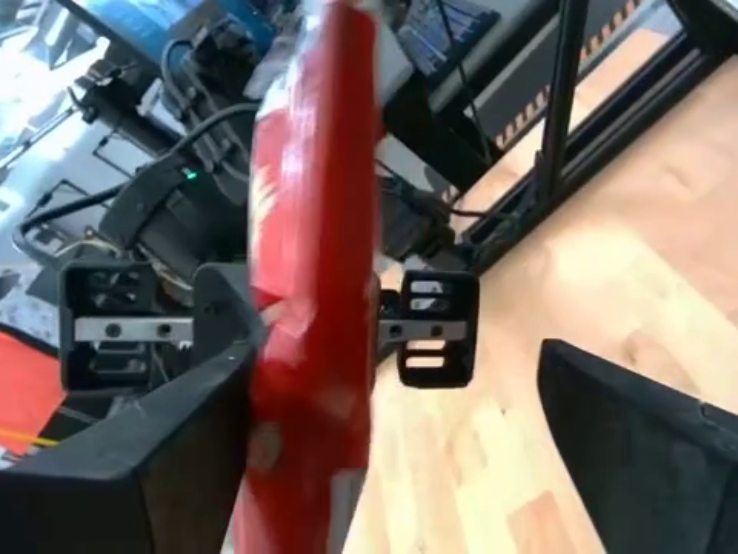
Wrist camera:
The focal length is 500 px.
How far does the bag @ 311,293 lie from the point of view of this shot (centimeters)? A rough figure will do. 9
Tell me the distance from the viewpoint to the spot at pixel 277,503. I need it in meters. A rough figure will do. 0.09
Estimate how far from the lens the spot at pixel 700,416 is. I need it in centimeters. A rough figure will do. 7
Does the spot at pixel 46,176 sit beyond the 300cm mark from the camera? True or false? True
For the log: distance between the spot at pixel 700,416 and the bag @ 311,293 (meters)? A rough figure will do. 0.06
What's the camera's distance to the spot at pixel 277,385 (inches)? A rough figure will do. 4
